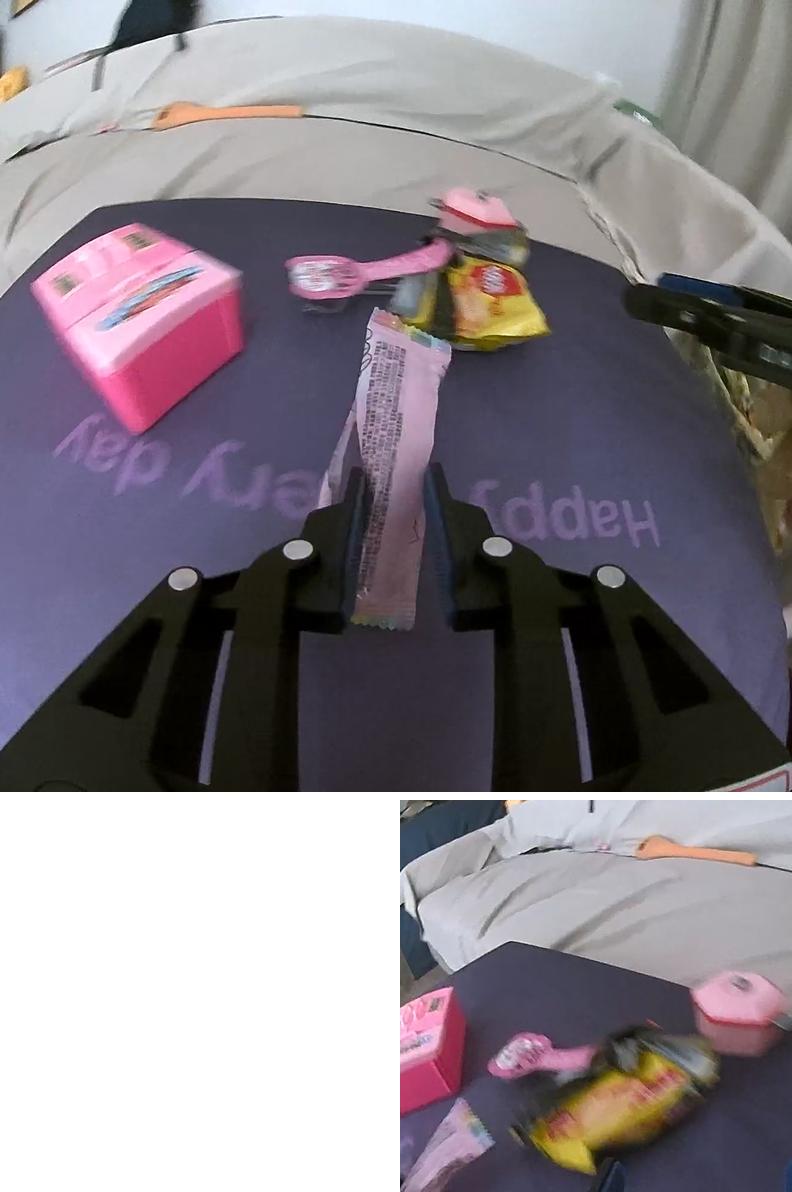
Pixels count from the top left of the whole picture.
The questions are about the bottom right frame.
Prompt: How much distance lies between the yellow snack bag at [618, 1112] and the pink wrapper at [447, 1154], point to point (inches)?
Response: 4.1

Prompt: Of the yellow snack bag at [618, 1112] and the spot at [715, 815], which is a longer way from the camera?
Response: spot at [715, 815]

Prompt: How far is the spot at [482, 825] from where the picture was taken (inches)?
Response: 77.1

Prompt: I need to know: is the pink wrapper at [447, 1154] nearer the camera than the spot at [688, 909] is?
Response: Yep

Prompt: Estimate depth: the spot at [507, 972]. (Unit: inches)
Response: 18.0

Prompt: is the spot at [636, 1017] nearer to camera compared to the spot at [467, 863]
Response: Yep

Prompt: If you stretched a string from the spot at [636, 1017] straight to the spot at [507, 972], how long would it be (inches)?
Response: 8.5

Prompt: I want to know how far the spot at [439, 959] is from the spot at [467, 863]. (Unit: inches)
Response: 22.2

